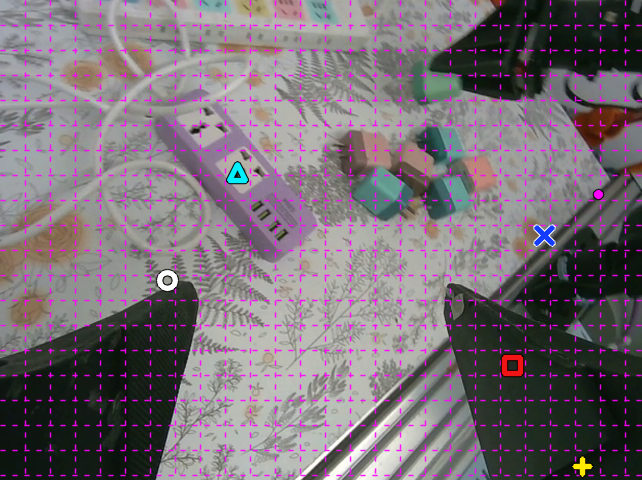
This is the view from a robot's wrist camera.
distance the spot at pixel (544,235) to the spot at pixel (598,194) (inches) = 7
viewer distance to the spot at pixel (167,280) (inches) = 12
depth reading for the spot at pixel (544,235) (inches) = 21
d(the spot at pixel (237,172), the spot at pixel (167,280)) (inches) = 4
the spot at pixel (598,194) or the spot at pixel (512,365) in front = spot at pixel (512,365)
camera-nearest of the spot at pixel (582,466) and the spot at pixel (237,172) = spot at pixel (582,466)
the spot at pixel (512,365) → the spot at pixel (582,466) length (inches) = 1
